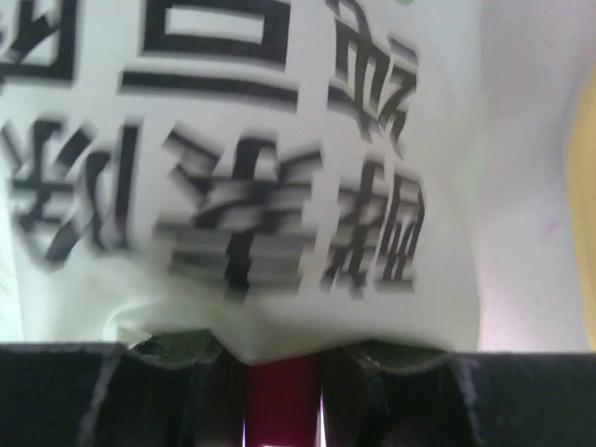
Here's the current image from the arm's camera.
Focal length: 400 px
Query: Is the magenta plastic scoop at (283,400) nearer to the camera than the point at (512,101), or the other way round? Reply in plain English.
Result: Out of the point at (512,101) and the magenta plastic scoop at (283,400), closest to the camera is the magenta plastic scoop at (283,400).
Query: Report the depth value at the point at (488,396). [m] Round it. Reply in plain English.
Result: The depth of the point at (488,396) is 0.03 m.
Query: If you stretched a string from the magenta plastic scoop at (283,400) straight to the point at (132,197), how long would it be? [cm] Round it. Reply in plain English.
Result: Straight-line distance, the magenta plastic scoop at (283,400) to the point at (132,197): 7 cm.
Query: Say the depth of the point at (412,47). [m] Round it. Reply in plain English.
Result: The point at (412,47) sits 0.18 m from the camera.
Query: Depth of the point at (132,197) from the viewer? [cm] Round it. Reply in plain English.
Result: In camera coordinates, the point at (132,197) has a depth of 9 cm.
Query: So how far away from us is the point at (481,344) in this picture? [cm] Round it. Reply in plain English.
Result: From the lens, the point at (481,344) is about 21 cm away.
